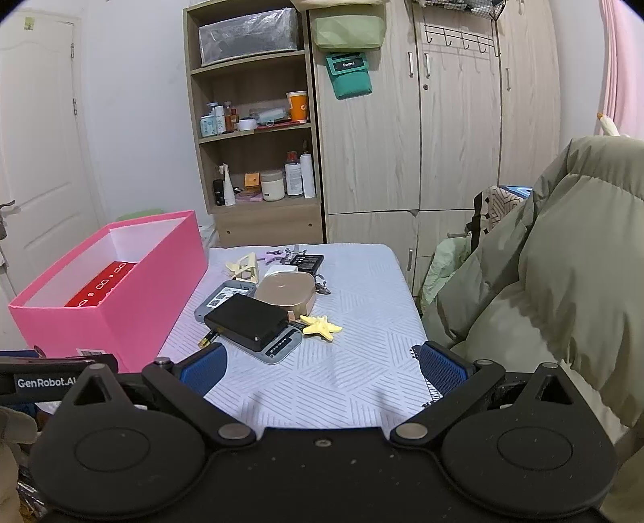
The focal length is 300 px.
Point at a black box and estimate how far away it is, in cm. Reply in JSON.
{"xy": [245, 320], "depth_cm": 32.0}
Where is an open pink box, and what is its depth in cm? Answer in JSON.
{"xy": [120, 305], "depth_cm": 25.0}
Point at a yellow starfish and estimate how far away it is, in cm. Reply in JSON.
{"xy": [322, 326], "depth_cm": 32.9}
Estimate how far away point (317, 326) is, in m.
0.329
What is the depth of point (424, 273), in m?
1.285
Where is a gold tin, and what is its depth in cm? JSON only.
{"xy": [286, 292], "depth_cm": 37.1}
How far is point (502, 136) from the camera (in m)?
0.963
